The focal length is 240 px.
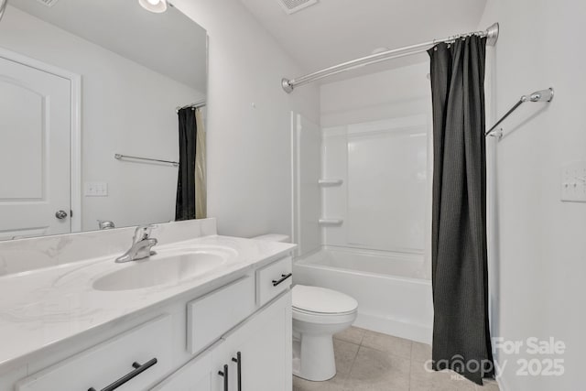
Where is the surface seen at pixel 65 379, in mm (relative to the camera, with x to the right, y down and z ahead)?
(-406, 328, 427)

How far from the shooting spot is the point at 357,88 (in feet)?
9.07

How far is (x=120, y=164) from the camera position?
1.03 metres

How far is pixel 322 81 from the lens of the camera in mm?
2871

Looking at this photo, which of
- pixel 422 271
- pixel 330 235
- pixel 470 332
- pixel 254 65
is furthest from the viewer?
pixel 330 235

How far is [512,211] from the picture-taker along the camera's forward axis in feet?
3.83

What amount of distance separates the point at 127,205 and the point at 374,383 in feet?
5.38

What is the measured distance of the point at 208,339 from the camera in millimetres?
697

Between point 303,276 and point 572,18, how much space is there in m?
2.08

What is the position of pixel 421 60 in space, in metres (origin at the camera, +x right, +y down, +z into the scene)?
(1.29, -1.35, 2.40)

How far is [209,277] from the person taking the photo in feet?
2.30

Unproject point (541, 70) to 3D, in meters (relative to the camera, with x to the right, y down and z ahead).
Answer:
(0.92, -0.46, 0.89)

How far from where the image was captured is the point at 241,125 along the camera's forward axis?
1.69 m

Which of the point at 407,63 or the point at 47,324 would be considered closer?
the point at 47,324

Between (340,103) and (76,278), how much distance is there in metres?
2.81

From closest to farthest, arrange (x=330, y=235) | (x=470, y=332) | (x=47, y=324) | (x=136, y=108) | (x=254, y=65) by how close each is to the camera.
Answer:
(x=47, y=324), (x=136, y=108), (x=470, y=332), (x=254, y=65), (x=330, y=235)

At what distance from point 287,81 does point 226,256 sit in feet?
5.86

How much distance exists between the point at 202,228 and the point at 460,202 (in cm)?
152

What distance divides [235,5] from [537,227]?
2.09 meters

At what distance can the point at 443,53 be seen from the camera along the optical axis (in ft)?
4.95

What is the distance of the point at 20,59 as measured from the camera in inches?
30.5

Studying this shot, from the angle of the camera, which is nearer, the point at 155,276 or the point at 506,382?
the point at 155,276

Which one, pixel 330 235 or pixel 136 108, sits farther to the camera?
pixel 330 235
